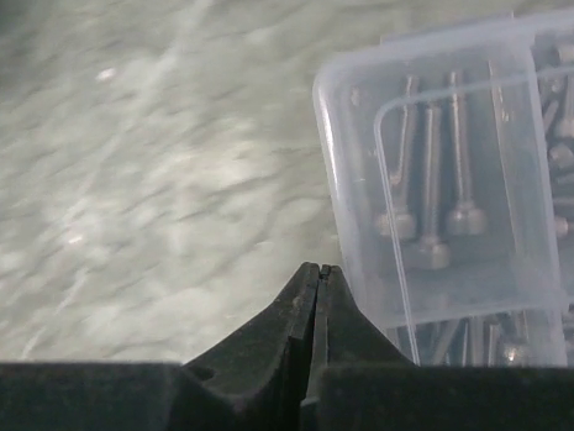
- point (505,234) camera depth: 16 centimetres
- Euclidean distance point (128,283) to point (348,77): 10 centimetres
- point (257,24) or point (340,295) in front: point (340,295)
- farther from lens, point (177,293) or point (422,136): point (177,293)
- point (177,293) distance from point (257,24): 9 centimetres
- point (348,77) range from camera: 16 centimetres
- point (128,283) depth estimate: 19 centimetres
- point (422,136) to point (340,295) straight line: 7 centimetres
